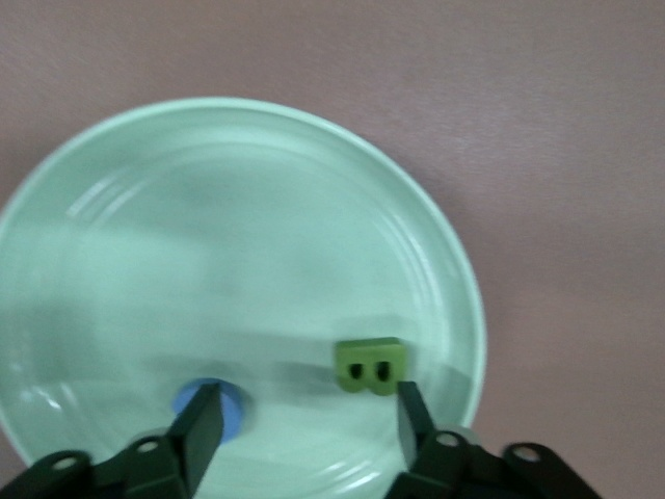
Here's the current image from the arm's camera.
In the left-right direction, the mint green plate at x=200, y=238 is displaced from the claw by 5 cm left.
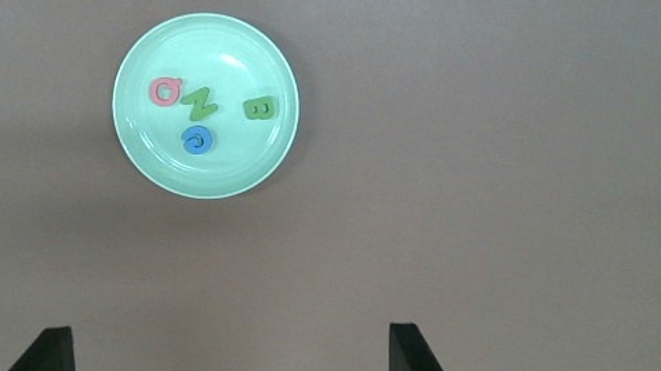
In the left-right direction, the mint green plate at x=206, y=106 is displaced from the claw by 5 cm left.
